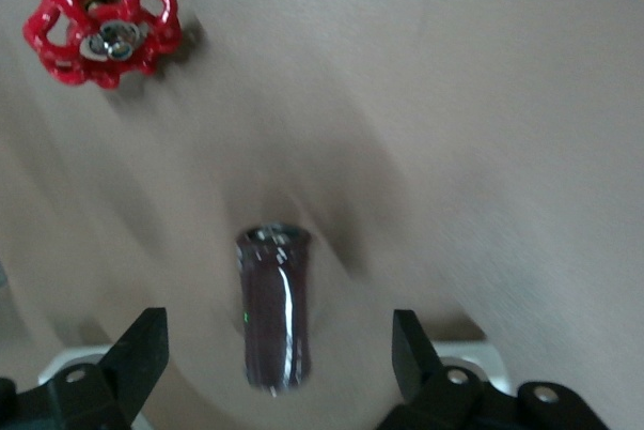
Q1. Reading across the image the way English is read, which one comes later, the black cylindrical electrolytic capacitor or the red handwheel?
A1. the black cylindrical electrolytic capacitor

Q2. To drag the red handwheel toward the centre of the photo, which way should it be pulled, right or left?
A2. right

